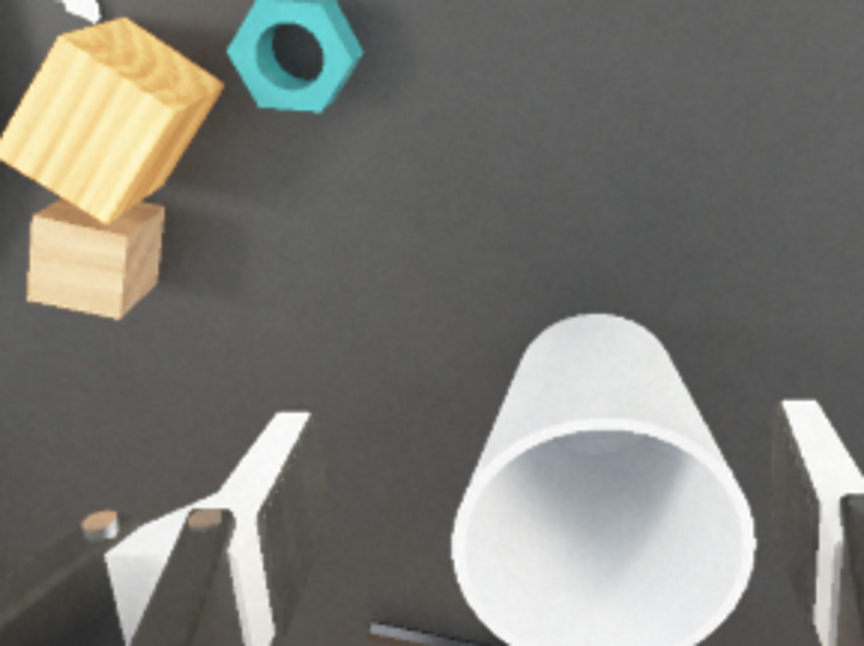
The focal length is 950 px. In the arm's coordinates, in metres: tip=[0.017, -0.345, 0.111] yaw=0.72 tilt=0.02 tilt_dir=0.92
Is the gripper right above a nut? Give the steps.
Nut: at (267, 67)
Where the gripper would land: (558, 200)
Gap right in the image ~ -0.087 m
Gap up in the image ~ 0.050 m
Image right, in the arm's axes = (cos(yaw), sin(yaw)) = (cos(0.72), sin(0.72)) = (0.752, 0.659)
Image up, in the arm's axes = (-sin(yaw), cos(yaw)) = (-0.659, 0.752)
Move = gap right * image right + gap up * image up = -0.087 * (0.752, 0.659) + 0.050 * (-0.659, 0.752) = (-0.098, -0.020) m
Target = tip + move = (0.017, -0.345) + (-0.098, -0.020) = (-0.081, -0.365) m
Distance to move = sqrt((-0.098)**2 + (-0.020)**2) = 0.100 m
Lined up (within 0.02 m)? 0.100 >= 0.02, so no
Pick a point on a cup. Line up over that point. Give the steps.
Cup: at (602, 506)
Where the gripper would land: (558, 200)
Gap right in the image ~ 0.011 m
Gap up in the image ~ -0.099 m
Image right, in the arm's axes = (cos(yaw), sin(yaw)) = (cos(0.72), sin(0.72)) = (0.752, 0.659)
Image up, in the arm's axes = (-sin(yaw), cos(yaw)) = (-0.659, 0.752)
Move = gap right * image right + gap up * image up = 0.011 * (0.752, 0.659) + (-0.099) * (-0.659, 0.752) = (0.074, -0.067) m
Target = tip + move = (0.017, -0.345) + (0.074, -0.067) = (0.091, -0.412) m
Distance to move = sqrt(0.074**2 + (-0.067)**2) = 0.100 m
Lined up before the move (within 0.02 m)? 0.100 >= 0.02, so no
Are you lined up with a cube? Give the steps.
Cube: at (94, 258)
Where the gripper would land: (558, 200)
Gap right in the image ~ -0.141 m
Gap up in the image ~ -0.004 m
Image right, in the arm's axes = (cos(yaw), sin(yaw)) = (cos(0.72), sin(0.72)) = (0.752, 0.659)
Image up, in the arm's axes = (-sin(yaw), cos(yaw)) = (-0.659, 0.752)
Move = gap right * image right + gap up * image up = -0.141 * (0.752, 0.659) + (-0.004) * (-0.659, 0.752) = (-0.103, -0.096) m
Target = tip + move = (0.017, -0.345) + (-0.103, -0.096) = (-0.086, -0.441) m
Distance to move = sqrt((-0.103)**2 + (-0.096)**2) = 0.141 m
Lined up (within 0.02 m)? 0.141 >= 0.02, so no
